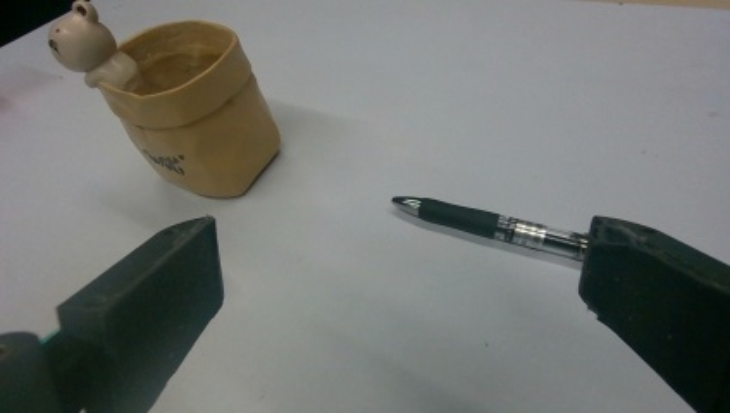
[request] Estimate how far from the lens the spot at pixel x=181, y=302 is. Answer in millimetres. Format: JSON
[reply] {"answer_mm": 72}
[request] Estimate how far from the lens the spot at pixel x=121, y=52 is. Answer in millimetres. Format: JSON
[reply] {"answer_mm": 184}
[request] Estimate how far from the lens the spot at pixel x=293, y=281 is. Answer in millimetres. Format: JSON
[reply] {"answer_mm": 183}
